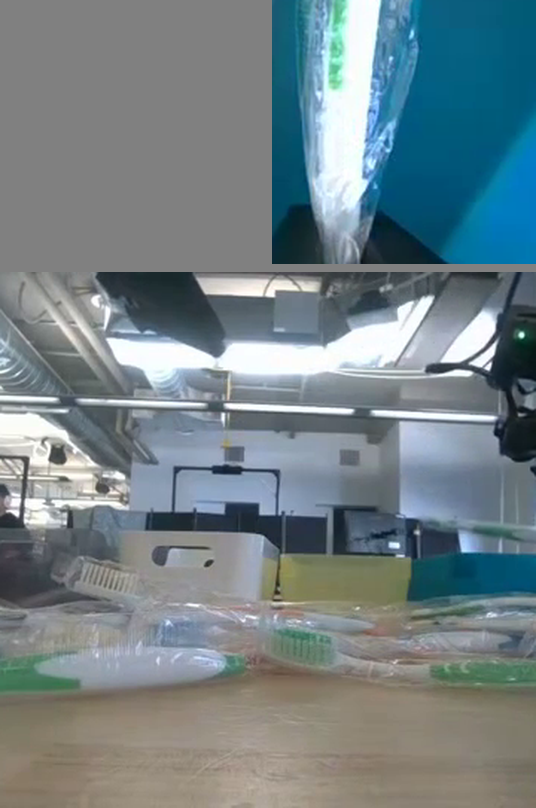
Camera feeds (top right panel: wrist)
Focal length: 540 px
Between the point at (506, 101) and the green-and-white toothbrush at (353, 42), the one closer to the camera is the green-and-white toothbrush at (353, 42).
Of the point at (410, 201) and the point at (336, 70), nearest the camera position is the point at (336, 70).
Of the point at (314, 213) and the point at (500, 102), the lower depth value goes to the point at (314, 213).
Out of the point at (287, 46) and the point at (338, 263), the one further from the camera is the point at (287, 46).
